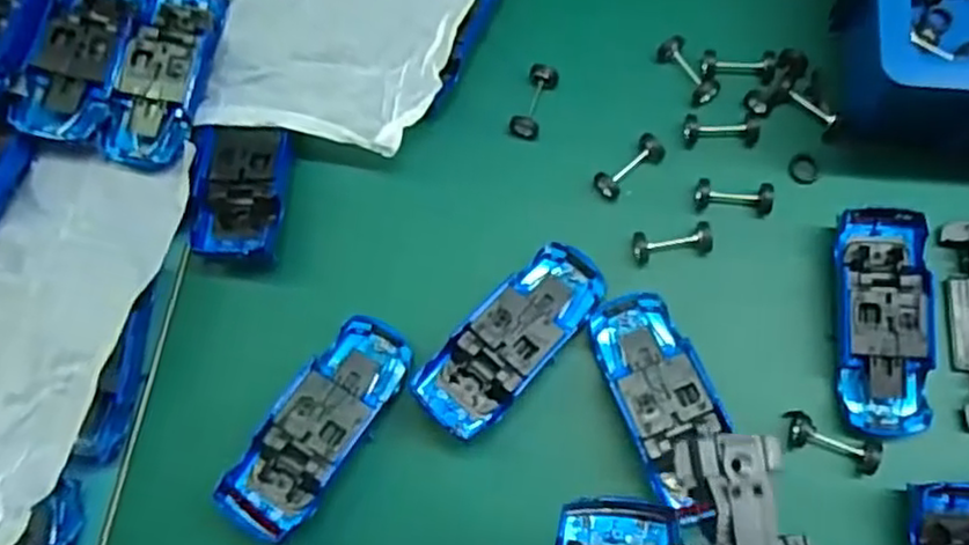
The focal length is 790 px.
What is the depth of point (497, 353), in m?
0.452
